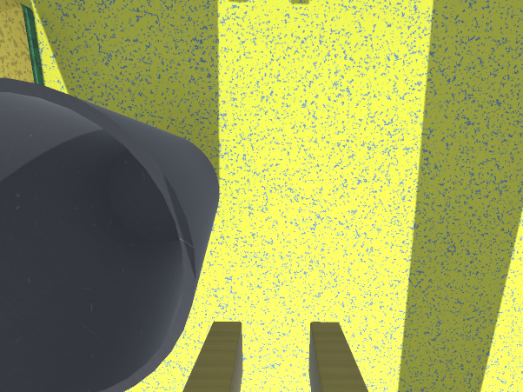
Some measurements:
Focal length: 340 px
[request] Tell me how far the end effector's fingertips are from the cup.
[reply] Around 4.3 in to the cup.
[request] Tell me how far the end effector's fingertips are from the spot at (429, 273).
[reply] Around 5.2 in to the spot at (429, 273).
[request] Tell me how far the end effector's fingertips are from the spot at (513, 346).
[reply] Around 7.2 in to the spot at (513, 346).
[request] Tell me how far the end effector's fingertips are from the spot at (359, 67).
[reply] Around 5.4 in to the spot at (359, 67).
